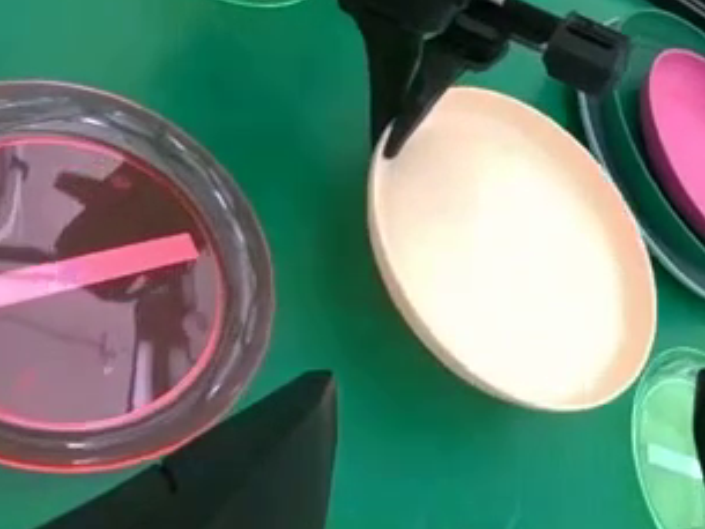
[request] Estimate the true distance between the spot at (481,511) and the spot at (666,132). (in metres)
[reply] Roughly 0.32 m.
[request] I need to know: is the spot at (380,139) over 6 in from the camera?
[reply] Yes.
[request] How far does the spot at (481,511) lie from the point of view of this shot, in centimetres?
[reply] Roughly 36 cm.
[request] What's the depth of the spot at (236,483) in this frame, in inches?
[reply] Roughly 3 in.
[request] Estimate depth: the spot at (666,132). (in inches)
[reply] Roughly 21 in.
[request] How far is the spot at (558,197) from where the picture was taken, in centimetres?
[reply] Roughly 45 cm.
